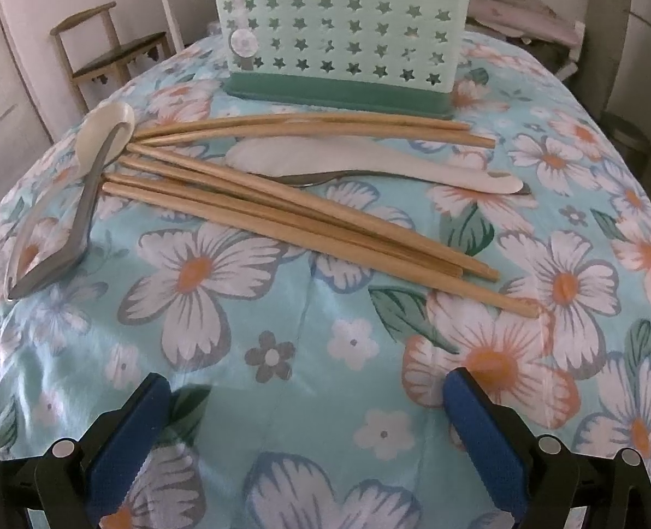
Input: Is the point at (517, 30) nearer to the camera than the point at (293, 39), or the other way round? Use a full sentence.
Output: Depth-wise, of the point at (293, 39) and the point at (517, 30), the nearer is the point at (293, 39).
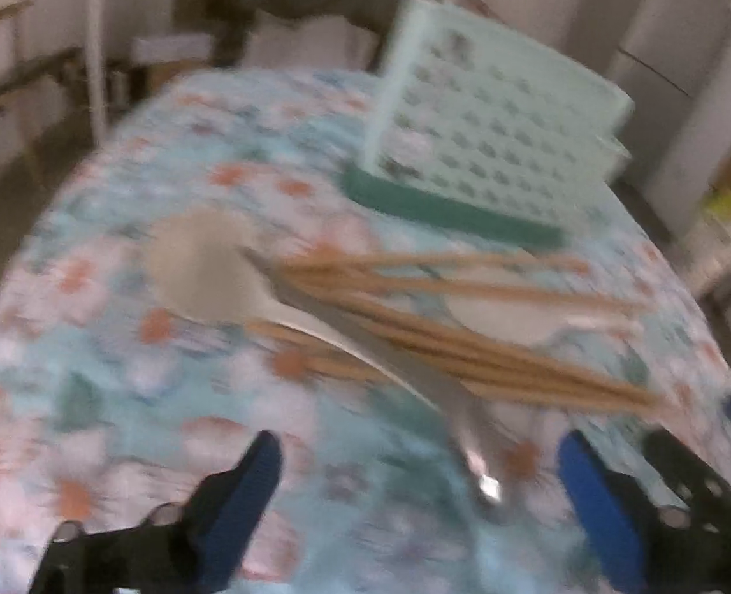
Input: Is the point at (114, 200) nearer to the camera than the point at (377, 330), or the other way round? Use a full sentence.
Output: Depth-wise, of the point at (377, 330) and the point at (114, 200), the nearer is the point at (377, 330).
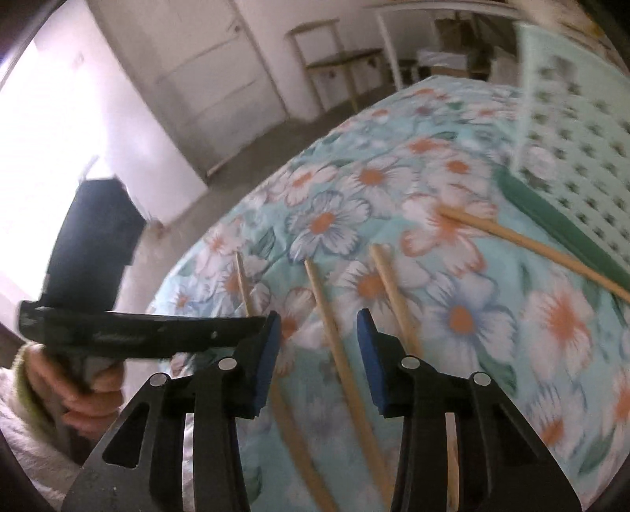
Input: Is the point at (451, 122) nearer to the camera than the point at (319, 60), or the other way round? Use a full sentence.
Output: Depth-wise, of the point at (319, 60) and the point at (451, 122), the nearer is the point at (451, 122).
